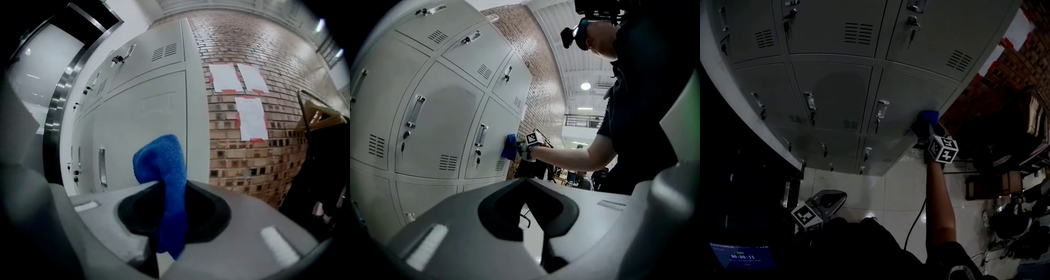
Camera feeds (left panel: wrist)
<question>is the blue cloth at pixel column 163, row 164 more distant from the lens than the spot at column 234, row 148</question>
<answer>no</answer>
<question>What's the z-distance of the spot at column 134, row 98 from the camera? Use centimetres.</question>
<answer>approximately 16.3 cm</answer>
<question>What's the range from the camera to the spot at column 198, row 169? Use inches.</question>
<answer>approximately 4.4 in</answer>
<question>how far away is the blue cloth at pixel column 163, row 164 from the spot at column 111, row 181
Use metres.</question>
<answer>approximately 0.179 m</answer>
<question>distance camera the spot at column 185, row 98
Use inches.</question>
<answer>approximately 5.0 in</answer>
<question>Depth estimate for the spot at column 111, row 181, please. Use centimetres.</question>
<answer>approximately 16.6 cm</answer>
